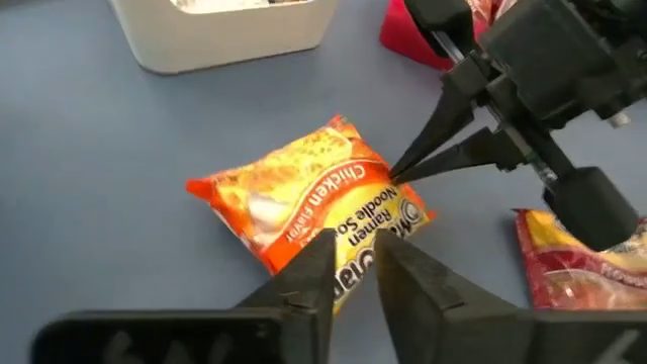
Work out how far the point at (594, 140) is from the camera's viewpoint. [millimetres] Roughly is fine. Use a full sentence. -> The camera sees the point at (594, 140) at a depth of 388 millimeters.
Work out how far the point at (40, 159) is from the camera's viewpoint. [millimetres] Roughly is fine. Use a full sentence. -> The camera sees the point at (40, 159) at a depth of 207 millimeters.
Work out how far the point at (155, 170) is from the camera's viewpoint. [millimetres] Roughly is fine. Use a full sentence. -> The camera sees the point at (155, 170) at a depth of 224 millimeters.
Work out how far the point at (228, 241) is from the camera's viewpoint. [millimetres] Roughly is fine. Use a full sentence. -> The camera sees the point at (228, 241) at a depth of 215 millimeters.
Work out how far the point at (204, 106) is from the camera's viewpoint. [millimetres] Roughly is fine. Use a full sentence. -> The camera sees the point at (204, 106) at a depth of 262 millimeters.
